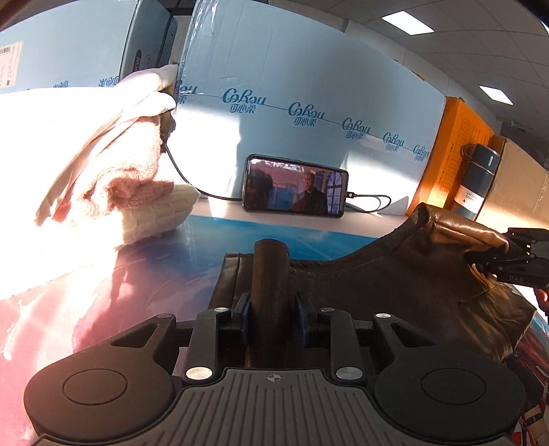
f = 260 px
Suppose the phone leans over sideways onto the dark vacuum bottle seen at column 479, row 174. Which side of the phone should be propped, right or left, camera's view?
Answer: right
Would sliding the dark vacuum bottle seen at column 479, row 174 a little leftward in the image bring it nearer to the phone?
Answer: yes
